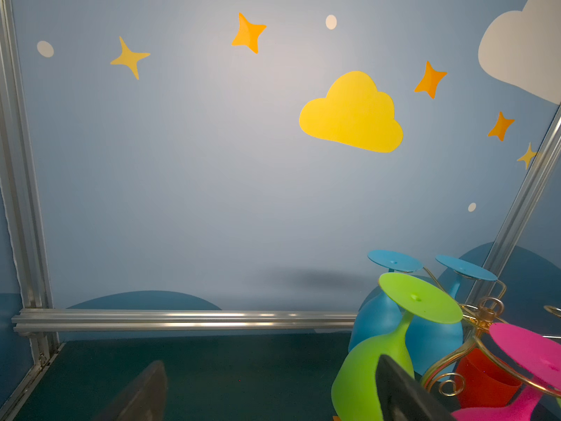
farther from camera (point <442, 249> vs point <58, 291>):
Point <442, 249>.
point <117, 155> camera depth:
40.8 cm.
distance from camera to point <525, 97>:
58.3 cm.
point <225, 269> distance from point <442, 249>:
59.7 cm.
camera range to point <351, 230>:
58.3 cm.
